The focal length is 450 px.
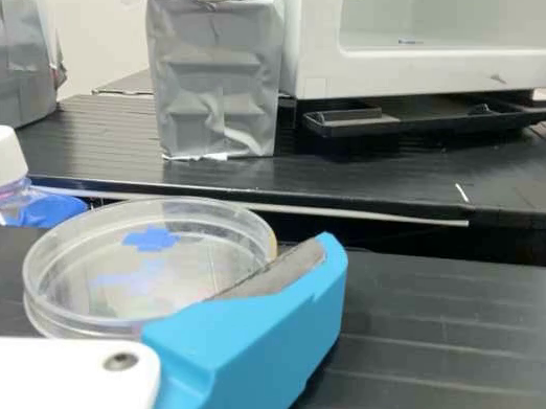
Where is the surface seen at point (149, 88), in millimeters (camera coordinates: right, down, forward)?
(-165, -155, 605)

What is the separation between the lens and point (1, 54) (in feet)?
1.25

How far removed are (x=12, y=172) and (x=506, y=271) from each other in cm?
25.9

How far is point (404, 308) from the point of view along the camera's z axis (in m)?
0.18

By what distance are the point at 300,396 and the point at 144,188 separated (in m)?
0.20

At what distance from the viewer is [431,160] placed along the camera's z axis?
1.152ft

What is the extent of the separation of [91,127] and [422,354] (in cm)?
37.0

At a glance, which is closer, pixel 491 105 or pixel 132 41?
pixel 491 105

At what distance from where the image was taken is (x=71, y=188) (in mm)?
314

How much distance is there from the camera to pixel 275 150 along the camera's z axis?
37.5 cm

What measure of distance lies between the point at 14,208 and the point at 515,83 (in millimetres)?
426

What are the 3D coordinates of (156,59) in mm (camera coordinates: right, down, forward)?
(-82, -102, 318)

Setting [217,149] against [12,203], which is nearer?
[12,203]

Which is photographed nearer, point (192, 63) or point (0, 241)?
point (0, 241)

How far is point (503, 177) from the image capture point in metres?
0.32

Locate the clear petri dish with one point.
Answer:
(128,269)

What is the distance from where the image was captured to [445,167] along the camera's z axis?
13.16 inches

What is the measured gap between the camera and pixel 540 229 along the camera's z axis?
268mm
